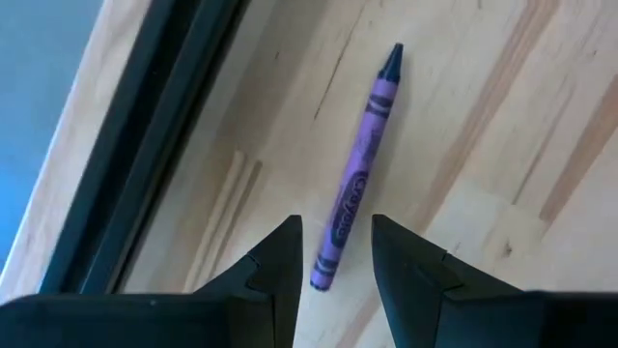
How far does the purple crayon at (352, 184) extend at its longest, in inches? Use a full sentence.
Answer: The object referred to as the purple crayon at (352, 184) is roughly 3.6 in long.
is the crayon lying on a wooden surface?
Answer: yes, it's on wood
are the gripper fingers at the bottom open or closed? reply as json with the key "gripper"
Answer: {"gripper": "open"}
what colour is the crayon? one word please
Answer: purple
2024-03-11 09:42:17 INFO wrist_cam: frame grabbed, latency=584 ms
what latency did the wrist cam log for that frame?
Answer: the logged latency was 584 ms.
